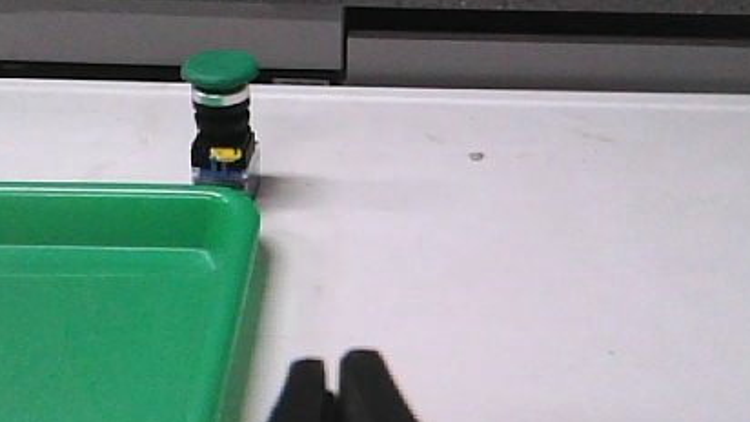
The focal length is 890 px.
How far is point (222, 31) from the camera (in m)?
0.593
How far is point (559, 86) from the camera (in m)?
0.597
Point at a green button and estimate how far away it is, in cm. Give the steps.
Location: (222, 71)
Edge pixels: (182, 70), (257, 70)
Size in pixels = 257 - 182 = 75 px
Real size ~ 3.6 cm
Distance = focal length * real size / size in pixels = 890 * 3.6 / 75 = 42.7 cm
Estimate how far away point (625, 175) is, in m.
0.496
